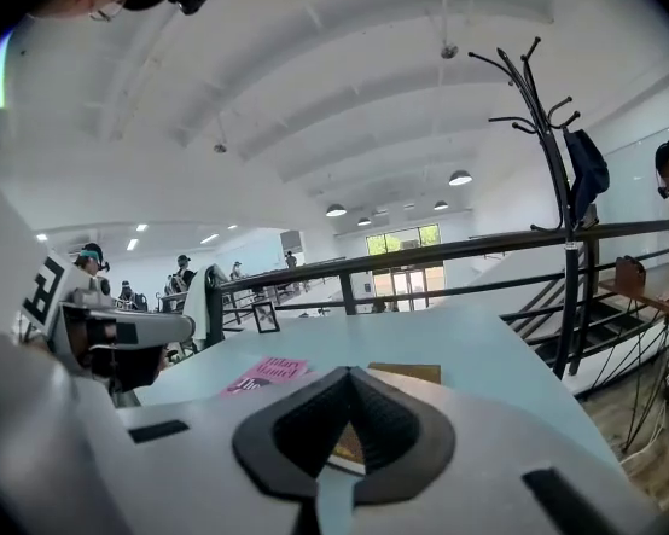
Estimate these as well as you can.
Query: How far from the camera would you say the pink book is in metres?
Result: 0.43
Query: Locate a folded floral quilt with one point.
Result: not in view
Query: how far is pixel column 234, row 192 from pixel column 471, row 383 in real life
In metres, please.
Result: 4.66
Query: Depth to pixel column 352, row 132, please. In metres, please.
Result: 3.46
